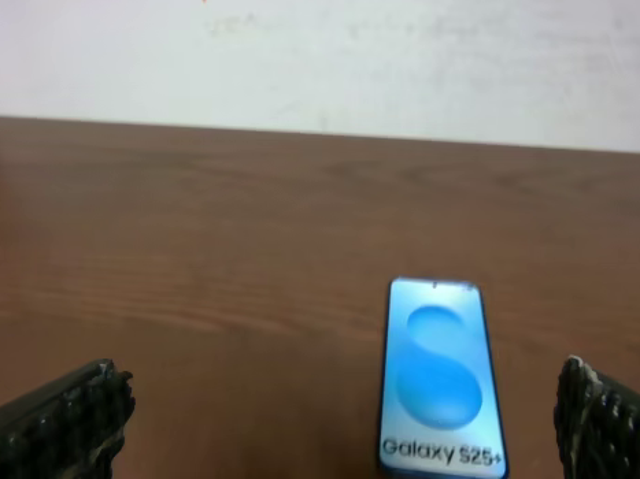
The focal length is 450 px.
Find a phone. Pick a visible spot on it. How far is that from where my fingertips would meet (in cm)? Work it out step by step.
Where the fingertips would meet: pixel (343, 390), depth: about 9.5 cm
Phone: pixel (440, 377), depth: about 29.7 cm
Forward = object depth - fingertip depth = 29.7 - 9.5 = 20.2 cm
Right of the fingertips: about 6.3 cm
Down from the fingertips: about 6.2 cm
Straight-line distance = sqrt(forward^2 + right^2 + down^2) = sqrt(20.2^2 + 6.3^2 + 6.2^2) = 22.0 cm
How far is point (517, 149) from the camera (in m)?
0.59
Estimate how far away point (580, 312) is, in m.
0.36
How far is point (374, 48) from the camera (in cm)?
53.9
